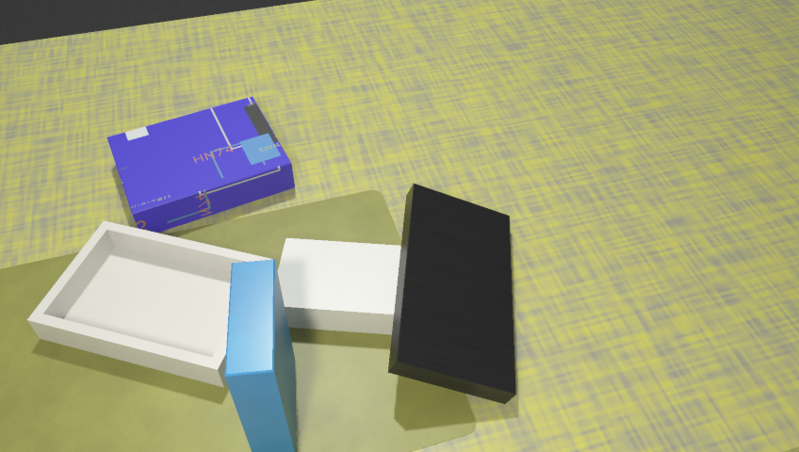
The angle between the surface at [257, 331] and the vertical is 90°.
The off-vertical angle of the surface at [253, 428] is 0°.
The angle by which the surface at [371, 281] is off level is 0°.
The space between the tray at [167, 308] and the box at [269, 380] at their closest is 14 mm.
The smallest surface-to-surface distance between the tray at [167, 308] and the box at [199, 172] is 7 mm.
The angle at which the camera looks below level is 48°.
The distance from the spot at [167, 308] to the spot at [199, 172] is 111 mm.
